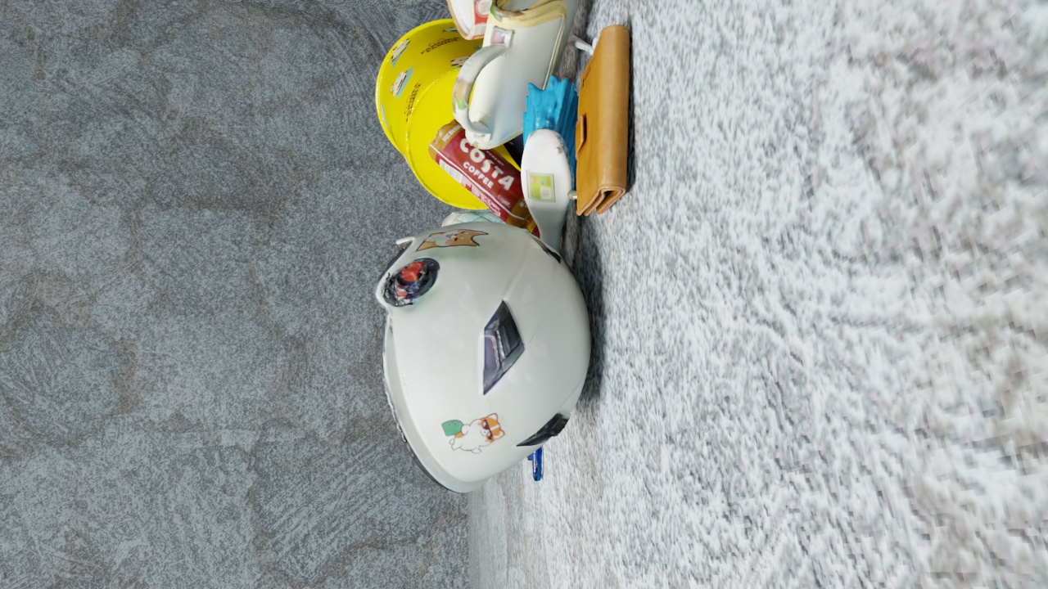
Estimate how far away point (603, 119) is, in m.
0.609
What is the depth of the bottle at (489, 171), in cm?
87.3
